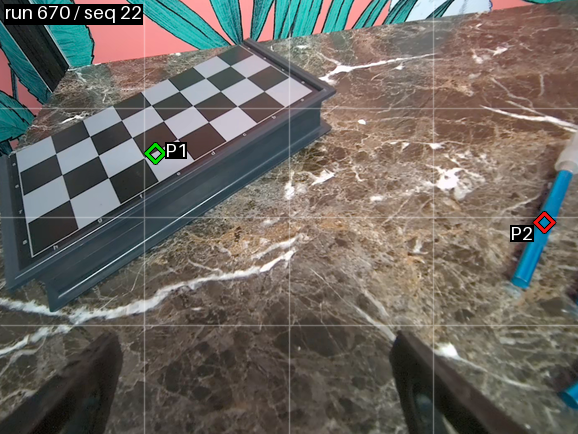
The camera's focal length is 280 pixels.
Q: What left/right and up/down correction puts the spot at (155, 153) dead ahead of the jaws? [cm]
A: 7.2 centimetres to the left and 1.6 centimetres up to line up with the spot at (155, 153).
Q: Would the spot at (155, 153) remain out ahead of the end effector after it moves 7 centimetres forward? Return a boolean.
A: True
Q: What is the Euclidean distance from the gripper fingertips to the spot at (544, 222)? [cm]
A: The spot at (544, 222) is 19.5 centimetres away.
